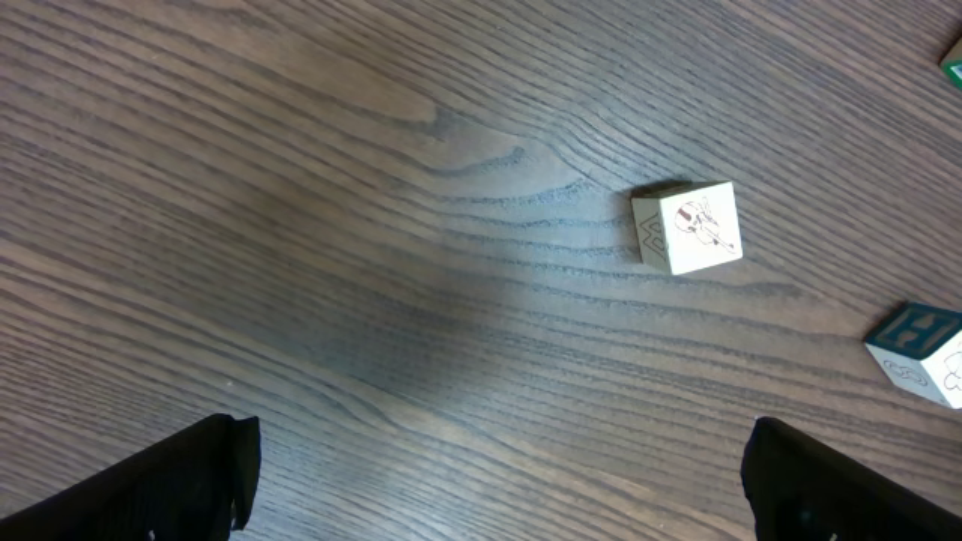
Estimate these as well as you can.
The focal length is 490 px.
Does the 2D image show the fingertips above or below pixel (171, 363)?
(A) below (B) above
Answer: A
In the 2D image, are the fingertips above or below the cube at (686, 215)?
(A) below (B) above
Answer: A
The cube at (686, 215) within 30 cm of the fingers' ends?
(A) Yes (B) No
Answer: A
